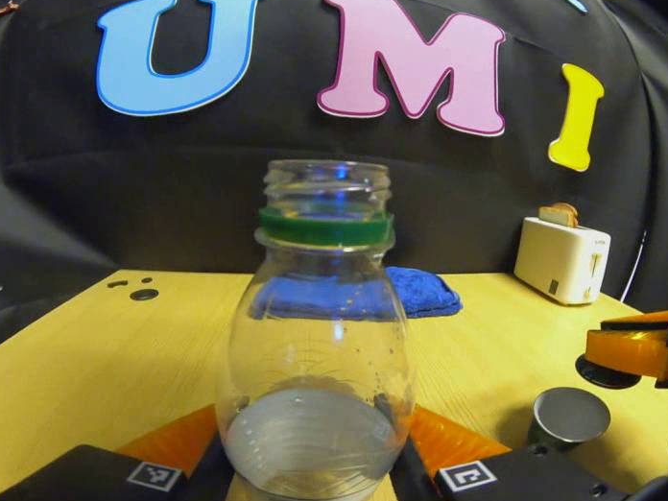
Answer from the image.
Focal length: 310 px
> From the camera, how far is the wooden table near (82, 359)? A rough figure will do. Reply in plain English.
The depth is 9 inches.
> Please determine how far apart the wooden table near (82, 359) and the point at (276, 305) are. A rough figure will do. Reply in plain English.
13 inches or so.
> For this image, is the camera closer to the point at (127, 129) or not, when compared with the point at (276, 305)?
No
> Depth of the point at (317, 420) from the viewer? A rough figure will do. Reply in plain English.
3 inches from the camera.
> Is the point at (511, 422) set back farther from the camera than the point at (65, 261)?
No
> i need the depth for the point at (376, 410)
A rough figure will do. Reply in plain English.
The point at (376, 410) sits about 3 inches away.
